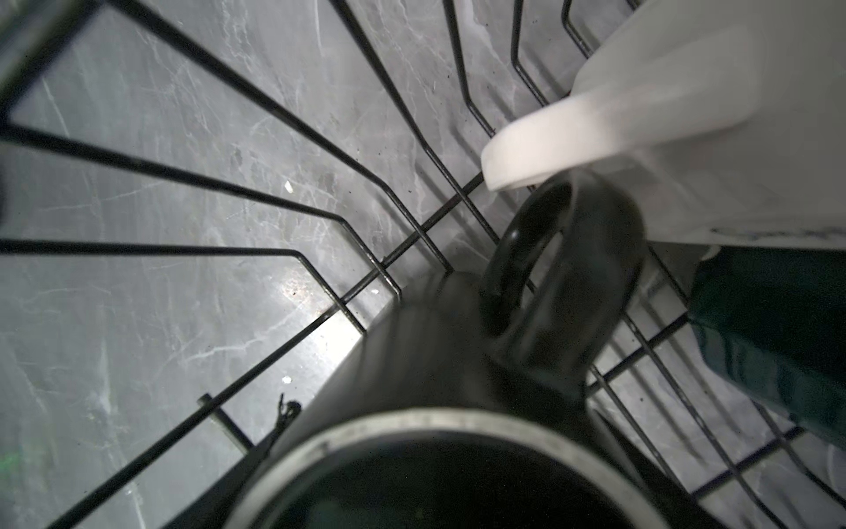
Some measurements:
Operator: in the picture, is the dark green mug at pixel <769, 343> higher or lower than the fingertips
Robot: Higher
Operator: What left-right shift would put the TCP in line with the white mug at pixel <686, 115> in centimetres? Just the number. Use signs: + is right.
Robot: 5
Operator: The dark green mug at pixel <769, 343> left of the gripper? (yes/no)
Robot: No
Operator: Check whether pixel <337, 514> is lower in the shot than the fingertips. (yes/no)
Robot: Yes
